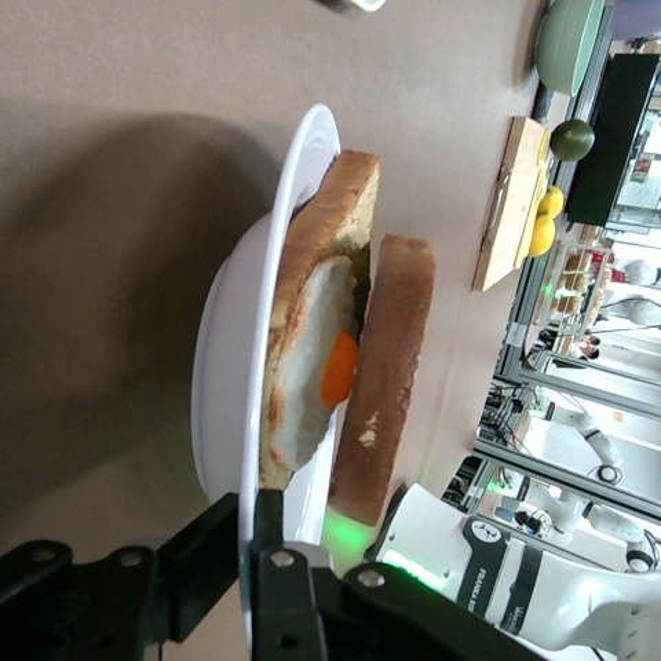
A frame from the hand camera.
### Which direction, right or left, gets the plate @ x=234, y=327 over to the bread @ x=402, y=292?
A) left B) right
B)

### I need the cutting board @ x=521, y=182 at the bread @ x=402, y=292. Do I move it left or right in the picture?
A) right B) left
B)

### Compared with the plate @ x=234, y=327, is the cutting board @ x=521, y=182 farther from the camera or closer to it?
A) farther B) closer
A)

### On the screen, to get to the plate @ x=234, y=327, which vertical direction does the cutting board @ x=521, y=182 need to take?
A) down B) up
A)

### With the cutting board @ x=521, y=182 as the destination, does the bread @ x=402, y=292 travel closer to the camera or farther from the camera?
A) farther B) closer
A)

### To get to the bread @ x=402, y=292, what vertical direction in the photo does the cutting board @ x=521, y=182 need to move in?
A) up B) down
B)

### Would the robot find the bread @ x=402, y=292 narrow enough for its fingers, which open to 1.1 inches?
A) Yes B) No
A)

